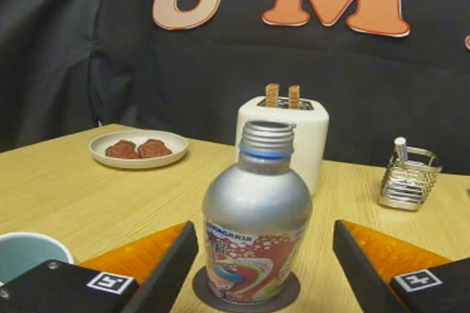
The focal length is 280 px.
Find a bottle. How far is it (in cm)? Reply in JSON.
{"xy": [255, 207], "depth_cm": 15.0}
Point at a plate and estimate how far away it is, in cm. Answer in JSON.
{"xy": [128, 135], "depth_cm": 56.4}
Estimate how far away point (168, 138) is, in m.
0.566
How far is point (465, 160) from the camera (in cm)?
58.2
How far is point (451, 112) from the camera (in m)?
0.570
